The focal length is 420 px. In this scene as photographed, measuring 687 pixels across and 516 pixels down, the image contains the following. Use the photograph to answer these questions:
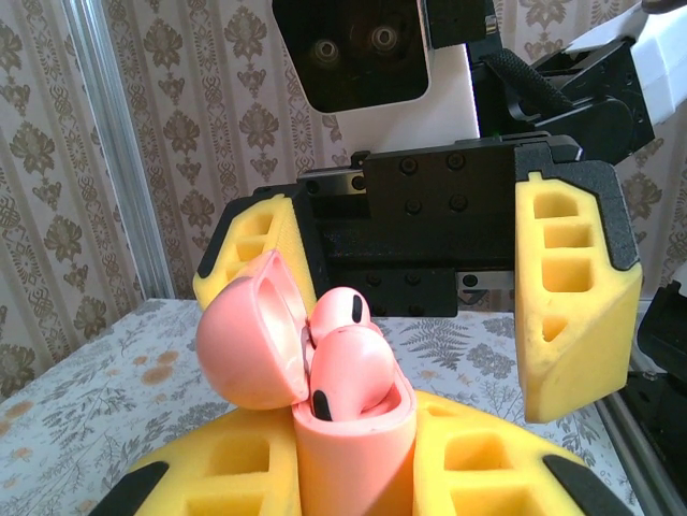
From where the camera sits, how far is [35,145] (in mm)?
592

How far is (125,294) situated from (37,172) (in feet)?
0.83

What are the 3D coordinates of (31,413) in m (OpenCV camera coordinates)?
(-0.383, 0.188, 0.503)

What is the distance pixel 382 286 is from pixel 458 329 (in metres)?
0.47

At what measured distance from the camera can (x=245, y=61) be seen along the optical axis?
64.1cm

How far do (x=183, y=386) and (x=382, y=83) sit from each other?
505 millimetres

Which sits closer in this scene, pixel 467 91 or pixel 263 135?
pixel 467 91

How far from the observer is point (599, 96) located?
20.9cm

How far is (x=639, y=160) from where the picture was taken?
580mm

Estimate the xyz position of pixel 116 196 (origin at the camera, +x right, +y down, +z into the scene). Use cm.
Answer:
(-41.1, -11.1, 74.0)

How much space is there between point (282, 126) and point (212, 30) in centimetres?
17.5

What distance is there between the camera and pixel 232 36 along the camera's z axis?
63.1cm

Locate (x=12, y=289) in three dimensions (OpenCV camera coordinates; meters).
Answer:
(-0.452, 0.042, 0.559)

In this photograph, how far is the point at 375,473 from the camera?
0.06m

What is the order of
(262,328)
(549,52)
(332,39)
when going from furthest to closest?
(549,52), (332,39), (262,328)

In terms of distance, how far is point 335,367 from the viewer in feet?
0.23

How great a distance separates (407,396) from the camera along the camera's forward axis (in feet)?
0.23

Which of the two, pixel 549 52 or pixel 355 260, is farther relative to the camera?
pixel 549 52

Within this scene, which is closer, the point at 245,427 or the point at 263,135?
the point at 245,427

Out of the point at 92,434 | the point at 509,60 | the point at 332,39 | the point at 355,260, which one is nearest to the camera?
the point at 332,39

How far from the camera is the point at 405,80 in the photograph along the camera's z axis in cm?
12.8

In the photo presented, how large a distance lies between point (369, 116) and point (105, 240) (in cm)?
70.8

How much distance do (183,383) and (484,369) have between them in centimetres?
38.3
